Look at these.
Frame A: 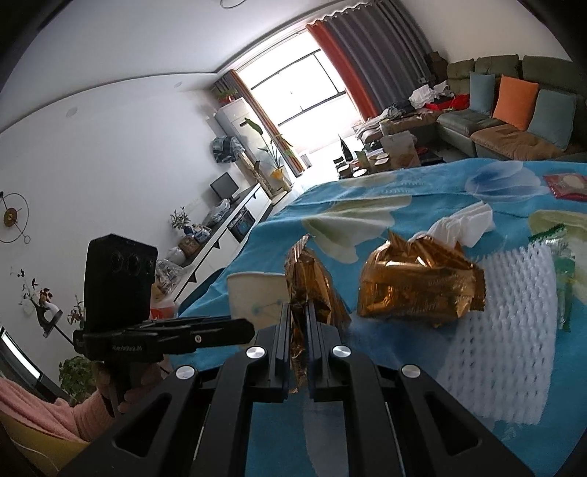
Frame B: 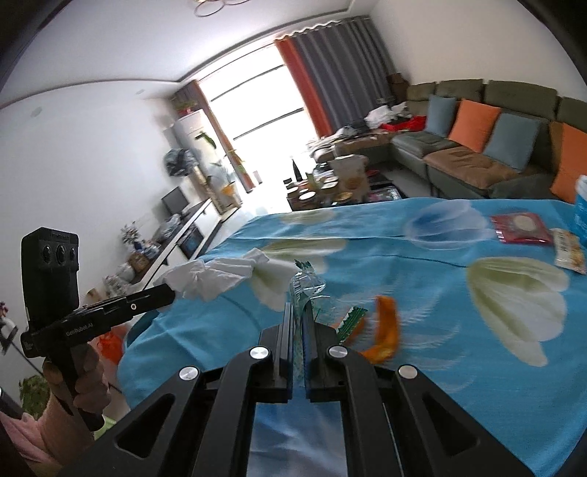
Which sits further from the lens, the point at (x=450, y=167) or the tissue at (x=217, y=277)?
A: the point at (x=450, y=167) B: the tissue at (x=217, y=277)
A
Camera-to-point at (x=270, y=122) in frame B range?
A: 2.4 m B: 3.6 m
B
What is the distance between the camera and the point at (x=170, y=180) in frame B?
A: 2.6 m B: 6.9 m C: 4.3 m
A
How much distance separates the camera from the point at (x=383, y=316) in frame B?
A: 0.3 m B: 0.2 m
B
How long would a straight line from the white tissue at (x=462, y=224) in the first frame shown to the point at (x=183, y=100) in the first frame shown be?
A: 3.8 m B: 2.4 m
A
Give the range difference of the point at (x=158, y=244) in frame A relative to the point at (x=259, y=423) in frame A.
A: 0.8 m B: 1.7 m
B
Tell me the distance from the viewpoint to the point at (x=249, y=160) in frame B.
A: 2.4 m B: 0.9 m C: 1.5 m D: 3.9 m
D
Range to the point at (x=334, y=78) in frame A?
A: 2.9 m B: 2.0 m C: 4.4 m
A
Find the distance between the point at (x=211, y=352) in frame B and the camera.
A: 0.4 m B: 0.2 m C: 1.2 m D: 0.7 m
B
